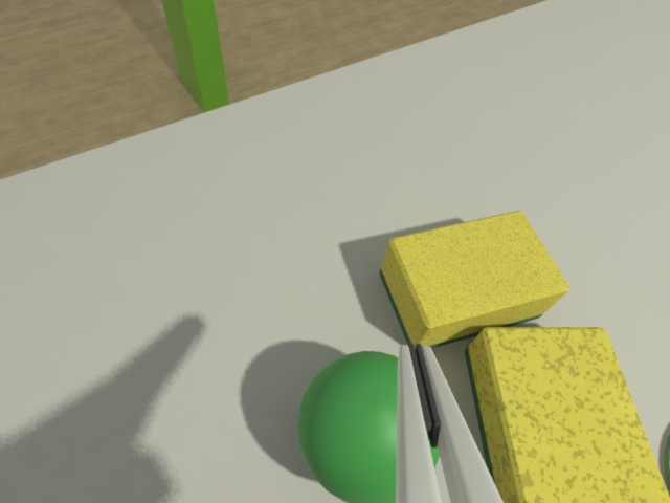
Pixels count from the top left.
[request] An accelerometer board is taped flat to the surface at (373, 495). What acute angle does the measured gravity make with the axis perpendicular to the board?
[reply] 65°
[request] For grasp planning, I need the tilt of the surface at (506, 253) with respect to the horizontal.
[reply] 0°
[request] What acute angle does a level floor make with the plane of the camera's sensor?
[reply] 33°
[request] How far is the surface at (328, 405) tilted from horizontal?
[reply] 38°
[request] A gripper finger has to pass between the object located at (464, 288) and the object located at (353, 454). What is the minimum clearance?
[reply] 2.4 cm
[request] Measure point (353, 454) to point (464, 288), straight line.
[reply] 11.0 cm
